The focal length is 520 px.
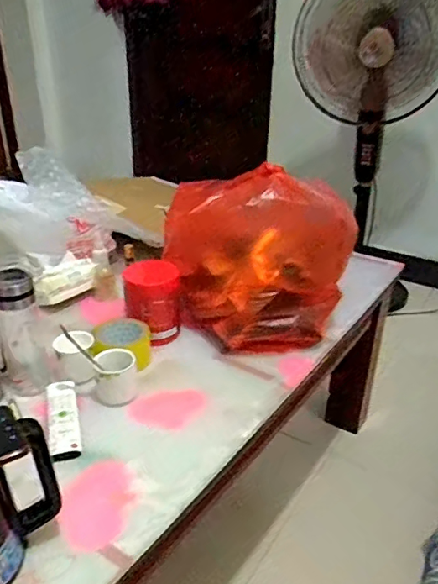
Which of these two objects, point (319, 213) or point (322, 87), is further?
point (322, 87)

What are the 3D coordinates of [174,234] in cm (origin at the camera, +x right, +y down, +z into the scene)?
(-8.6, -11.1, 100.2)

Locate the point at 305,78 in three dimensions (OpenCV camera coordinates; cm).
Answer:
(29.4, -72.8, 179.7)

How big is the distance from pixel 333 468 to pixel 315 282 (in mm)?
661

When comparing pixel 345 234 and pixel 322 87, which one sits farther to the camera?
pixel 322 87

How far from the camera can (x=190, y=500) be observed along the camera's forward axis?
655 mm

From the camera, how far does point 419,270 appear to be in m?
2.251

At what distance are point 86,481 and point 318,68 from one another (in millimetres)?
1603

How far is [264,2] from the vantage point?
2232 millimetres

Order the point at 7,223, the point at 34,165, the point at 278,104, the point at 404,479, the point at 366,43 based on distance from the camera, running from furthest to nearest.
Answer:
the point at 278,104, the point at 366,43, the point at 404,479, the point at 34,165, the point at 7,223

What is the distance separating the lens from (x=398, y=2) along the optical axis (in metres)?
1.621

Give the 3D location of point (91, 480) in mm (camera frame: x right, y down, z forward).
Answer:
(-169, 249, 679)

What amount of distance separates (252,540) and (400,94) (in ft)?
4.966

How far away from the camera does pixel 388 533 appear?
1.335 m

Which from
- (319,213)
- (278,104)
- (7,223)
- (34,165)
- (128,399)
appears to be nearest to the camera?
(128,399)

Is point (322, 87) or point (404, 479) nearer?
point (404, 479)

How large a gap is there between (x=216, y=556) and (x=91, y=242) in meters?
0.826

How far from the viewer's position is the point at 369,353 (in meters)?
1.412

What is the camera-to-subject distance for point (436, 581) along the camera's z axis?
64.1 cm

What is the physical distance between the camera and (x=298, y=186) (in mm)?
932

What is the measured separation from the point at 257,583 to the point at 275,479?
254 mm

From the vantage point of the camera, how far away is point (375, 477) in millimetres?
1441

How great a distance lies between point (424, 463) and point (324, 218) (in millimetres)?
907
